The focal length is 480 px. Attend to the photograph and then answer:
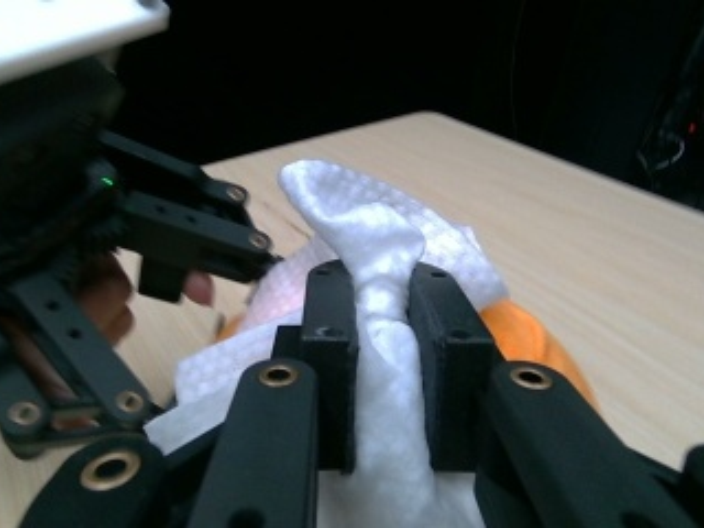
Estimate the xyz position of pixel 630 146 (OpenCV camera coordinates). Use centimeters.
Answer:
(89.3, -37.9, 157.8)

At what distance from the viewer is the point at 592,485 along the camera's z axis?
0.161 feet

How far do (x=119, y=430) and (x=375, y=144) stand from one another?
52.3cm

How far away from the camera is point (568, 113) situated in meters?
1.613

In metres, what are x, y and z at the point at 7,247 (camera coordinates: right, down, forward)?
(-0.089, -0.004, 0.119)

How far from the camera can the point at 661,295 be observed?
36.8 cm

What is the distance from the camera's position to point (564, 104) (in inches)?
63.32

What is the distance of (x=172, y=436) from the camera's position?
3.56 inches

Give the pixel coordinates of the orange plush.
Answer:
[526, 335]

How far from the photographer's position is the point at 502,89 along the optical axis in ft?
5.129

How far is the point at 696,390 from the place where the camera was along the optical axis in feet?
0.963

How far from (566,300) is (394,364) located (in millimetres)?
314

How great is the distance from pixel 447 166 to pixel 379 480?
0.505m

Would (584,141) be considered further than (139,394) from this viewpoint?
Yes

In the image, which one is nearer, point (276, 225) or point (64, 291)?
point (64, 291)

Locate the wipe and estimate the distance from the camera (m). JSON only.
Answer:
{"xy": [357, 225], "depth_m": 0.104}

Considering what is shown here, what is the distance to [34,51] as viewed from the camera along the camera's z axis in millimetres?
101

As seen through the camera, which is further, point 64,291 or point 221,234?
point 221,234

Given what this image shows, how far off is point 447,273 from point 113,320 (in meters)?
0.143
